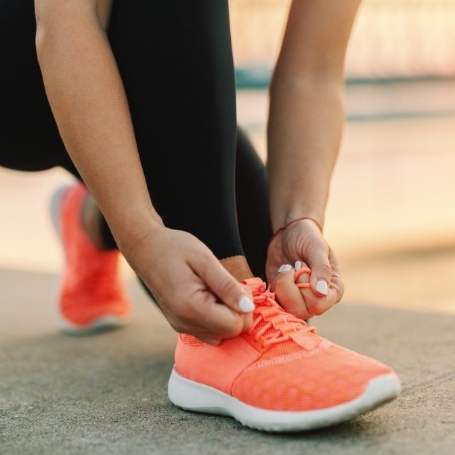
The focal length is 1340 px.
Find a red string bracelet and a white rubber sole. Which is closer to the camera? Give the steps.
Red string bracelet: pixel (294, 221), depth ≈ 145.0 cm
White rubber sole: pixel (279, 418), depth ≈ 125.7 cm
Depths: 125.7 < 145.0
Closer: white rubber sole
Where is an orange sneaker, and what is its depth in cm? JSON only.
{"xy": [277, 373], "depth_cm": 127.3}
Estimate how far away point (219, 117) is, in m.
1.34
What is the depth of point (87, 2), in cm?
129.7
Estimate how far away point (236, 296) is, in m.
1.25
